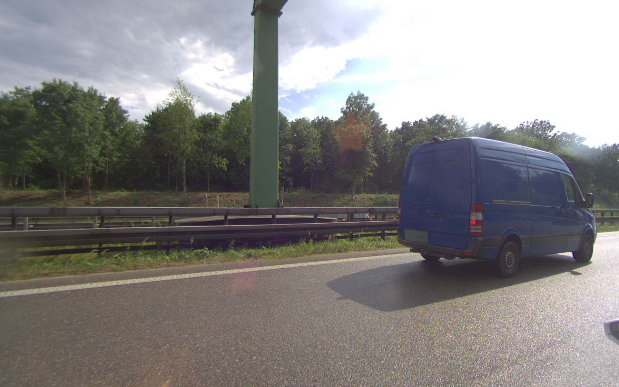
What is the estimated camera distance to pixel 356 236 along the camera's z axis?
998 centimetres

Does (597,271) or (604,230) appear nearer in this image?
(597,271)

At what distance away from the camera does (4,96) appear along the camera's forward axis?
42629mm

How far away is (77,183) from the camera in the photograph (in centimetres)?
5613

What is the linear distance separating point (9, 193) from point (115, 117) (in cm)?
1700

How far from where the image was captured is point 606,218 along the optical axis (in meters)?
20.0

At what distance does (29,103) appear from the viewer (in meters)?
44.6

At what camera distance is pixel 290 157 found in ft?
210

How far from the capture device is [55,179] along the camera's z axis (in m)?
54.4

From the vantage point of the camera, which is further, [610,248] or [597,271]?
[610,248]

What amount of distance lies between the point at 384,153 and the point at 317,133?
60.7 feet

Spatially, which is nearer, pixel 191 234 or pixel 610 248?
pixel 191 234

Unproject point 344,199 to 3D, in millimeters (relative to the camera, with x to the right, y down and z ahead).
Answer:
(5005, 578, 49229)

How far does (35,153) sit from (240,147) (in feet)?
98.3

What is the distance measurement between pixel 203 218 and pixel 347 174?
42.8 m

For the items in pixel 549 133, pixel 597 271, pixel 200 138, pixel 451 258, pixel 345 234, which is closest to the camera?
pixel 451 258

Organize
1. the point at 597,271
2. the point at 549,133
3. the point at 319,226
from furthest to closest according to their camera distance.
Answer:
1. the point at 549,133
2. the point at 319,226
3. the point at 597,271

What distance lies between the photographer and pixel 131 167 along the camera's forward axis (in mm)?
61944

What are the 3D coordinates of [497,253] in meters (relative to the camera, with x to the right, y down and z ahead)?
(3.53, 1.04, 6.03)

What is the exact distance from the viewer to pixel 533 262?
7569mm

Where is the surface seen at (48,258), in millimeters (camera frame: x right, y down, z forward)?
(-5372, 1221, 6485)

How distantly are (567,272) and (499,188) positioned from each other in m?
2.40

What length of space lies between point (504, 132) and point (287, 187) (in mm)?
51624
